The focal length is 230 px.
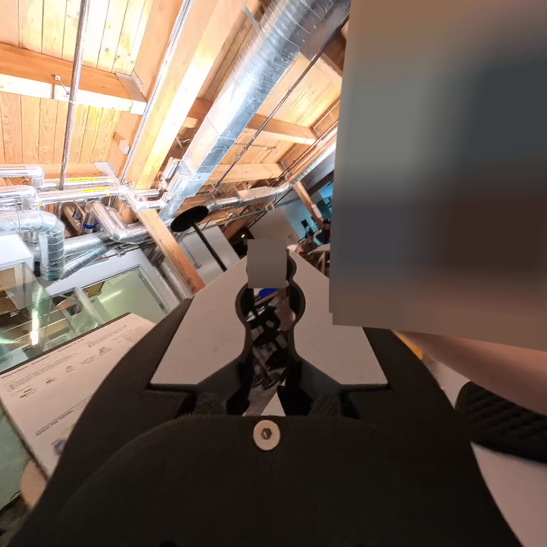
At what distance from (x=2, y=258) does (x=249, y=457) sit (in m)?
3.15

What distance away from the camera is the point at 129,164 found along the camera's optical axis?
9.401 feet

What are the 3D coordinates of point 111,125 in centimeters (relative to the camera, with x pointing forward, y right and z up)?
(268.2, -186.4, 170.8)

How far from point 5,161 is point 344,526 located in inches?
149.04

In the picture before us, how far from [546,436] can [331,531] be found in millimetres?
451

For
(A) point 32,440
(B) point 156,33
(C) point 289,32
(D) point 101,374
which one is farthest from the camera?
(B) point 156,33

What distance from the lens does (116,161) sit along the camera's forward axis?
3007 millimetres

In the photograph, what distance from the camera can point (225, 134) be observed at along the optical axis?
2603 millimetres

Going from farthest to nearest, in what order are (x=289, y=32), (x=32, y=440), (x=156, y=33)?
(x=156, y=33) → (x=289, y=32) → (x=32, y=440)

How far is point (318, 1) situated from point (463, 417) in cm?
271.6

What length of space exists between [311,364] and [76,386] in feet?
1.94

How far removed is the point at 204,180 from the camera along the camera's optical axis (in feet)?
10.70

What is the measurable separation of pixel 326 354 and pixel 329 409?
0.02 m

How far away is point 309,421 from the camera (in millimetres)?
52

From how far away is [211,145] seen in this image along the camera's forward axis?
8.836 feet

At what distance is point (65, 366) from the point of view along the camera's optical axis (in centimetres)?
49.2

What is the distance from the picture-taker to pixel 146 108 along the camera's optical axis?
92.74 inches

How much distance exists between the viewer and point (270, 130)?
4228 mm

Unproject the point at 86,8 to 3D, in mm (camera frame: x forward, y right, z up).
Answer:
(1390, -1116, 1581)

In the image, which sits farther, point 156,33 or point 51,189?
point 51,189

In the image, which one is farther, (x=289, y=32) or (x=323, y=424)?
(x=289, y=32)

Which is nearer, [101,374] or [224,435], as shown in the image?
[224,435]

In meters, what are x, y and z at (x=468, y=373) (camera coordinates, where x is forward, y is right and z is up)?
(0.294, 0.249, -0.127)
